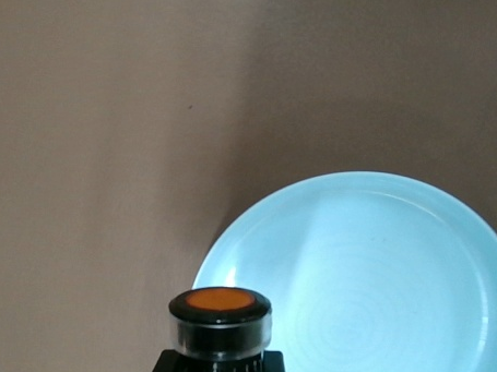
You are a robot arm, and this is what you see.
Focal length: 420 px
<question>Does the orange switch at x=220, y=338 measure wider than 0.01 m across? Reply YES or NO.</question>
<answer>YES</answer>
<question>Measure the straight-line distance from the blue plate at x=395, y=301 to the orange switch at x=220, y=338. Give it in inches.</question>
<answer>Approximately 5.6 in.</answer>
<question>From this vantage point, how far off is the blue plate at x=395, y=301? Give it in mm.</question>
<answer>It's about 237 mm away.</answer>
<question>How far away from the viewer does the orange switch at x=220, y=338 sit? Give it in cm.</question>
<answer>About 12.9 cm.</answer>
